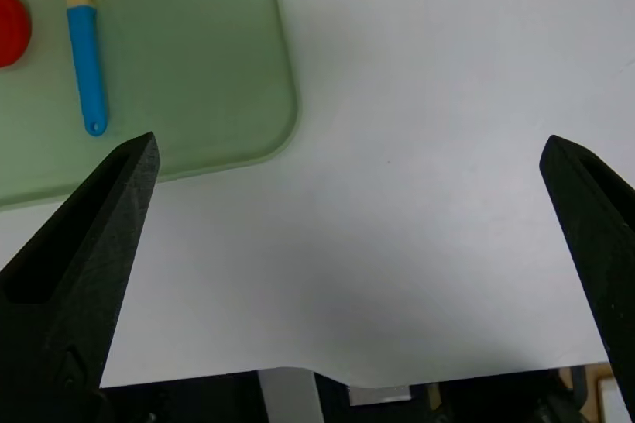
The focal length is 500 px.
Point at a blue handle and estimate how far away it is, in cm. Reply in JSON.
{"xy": [81, 13], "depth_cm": 29.8}
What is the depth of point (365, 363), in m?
0.340
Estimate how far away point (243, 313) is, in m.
0.342
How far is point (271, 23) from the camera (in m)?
0.302
